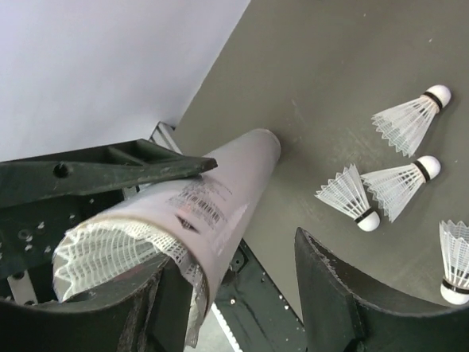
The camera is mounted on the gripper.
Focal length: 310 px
[request] How far forward is the white shuttlecock @ (403, 123), measured from the fingertips along where the gripper points in metres?
[reply] 0.190 m
[request] How far left or right should I steer the arm to line up with the white shuttlecock @ (403, 123) in metres?
[reply] right: 0.165 m
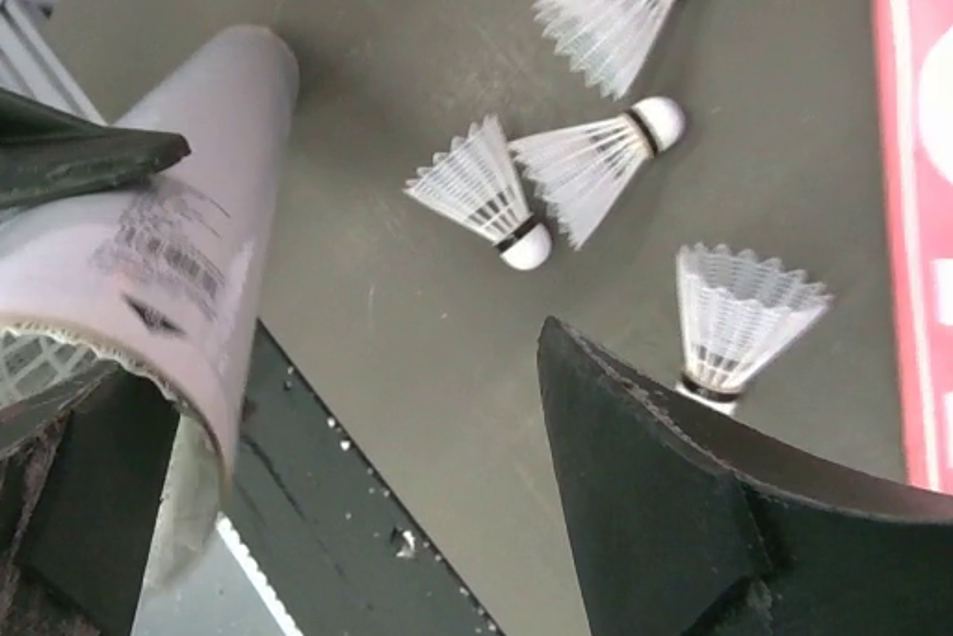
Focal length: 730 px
[request] How far forward is the white shuttlecock @ (469, 185), measured from the fingertips along where the gripper points in metres?
[reply] 0.177 m
[request] How far left or right should I steer the arm to line up with the white shuttlecock @ (469, 185) in metres?
[reply] right: 0.049 m
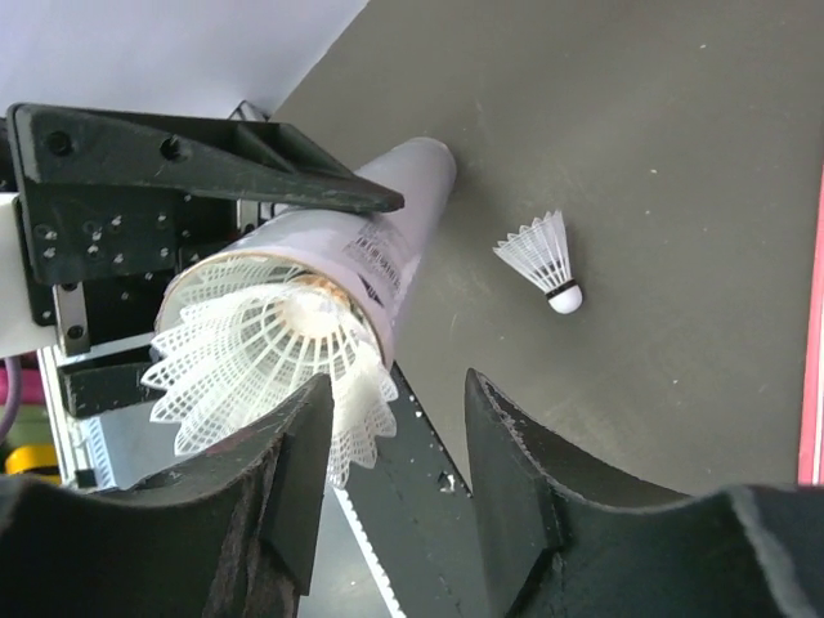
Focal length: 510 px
[request] How far forward is the white shuttlecock @ (536, 251), measured from the fingertips along where the gripper points in metres?
[reply] 0.213 m
[request] How far left or right should I steer the arm to line up with the white shuttlecock @ (536, 251) in metres?
[reply] right: 0.103 m
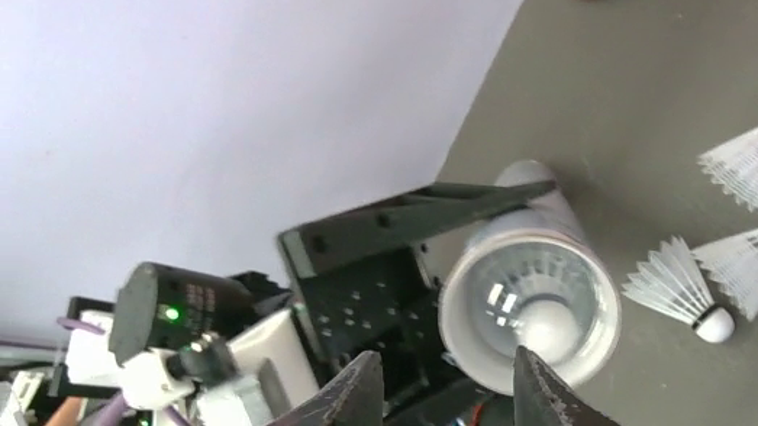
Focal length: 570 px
[request] How far forward is the white shuttlecock @ (668, 284), measured from the fingertips along where the gripper points in metres?
[reply] 0.189 m
[request] How far left or right should I steer the arm to line up with the white shuttlecock @ (668, 284) in metres?
[reply] right: 0.157 m
